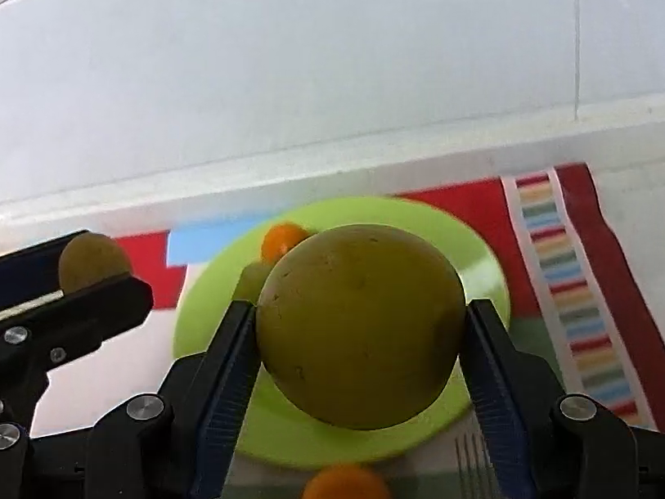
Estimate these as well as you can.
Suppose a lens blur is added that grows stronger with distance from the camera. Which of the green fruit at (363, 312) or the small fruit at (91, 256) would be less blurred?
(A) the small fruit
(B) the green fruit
B

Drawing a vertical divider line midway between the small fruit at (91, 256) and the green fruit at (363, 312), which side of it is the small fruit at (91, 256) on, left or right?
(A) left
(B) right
A

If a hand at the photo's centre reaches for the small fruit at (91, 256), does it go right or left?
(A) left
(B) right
A

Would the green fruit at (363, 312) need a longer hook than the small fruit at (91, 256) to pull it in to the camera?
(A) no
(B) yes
A

